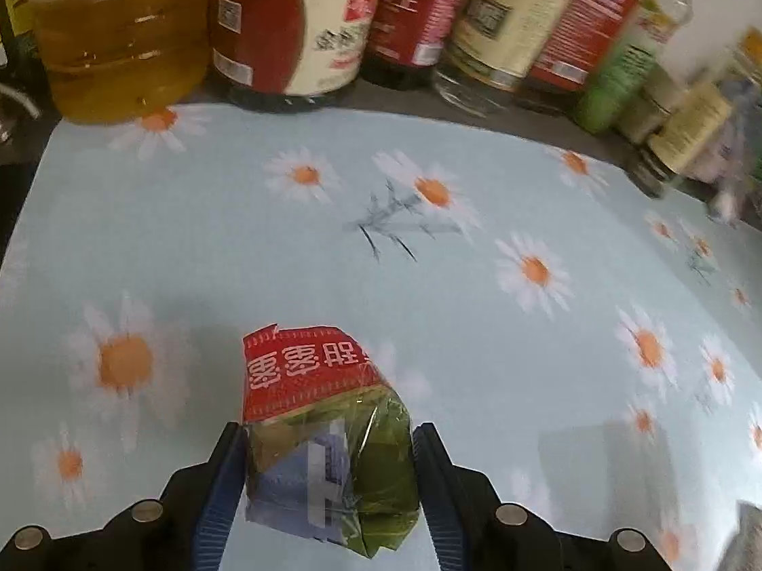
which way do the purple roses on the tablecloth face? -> They aren't purple roses; the cloth has white daisy-like flowers with orange centers.
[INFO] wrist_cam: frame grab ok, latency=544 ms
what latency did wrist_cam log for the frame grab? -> 544 ms
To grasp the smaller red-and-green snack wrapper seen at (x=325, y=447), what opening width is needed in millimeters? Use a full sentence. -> The real width of the smaller red-and-green snack wrapper seen at (x=325, y=447) is roughly 46 millimetres.
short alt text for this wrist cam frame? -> Gripper around a small wrapped packet
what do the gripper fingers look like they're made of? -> They look like black plastic or rubber, with metal fasteners along them.
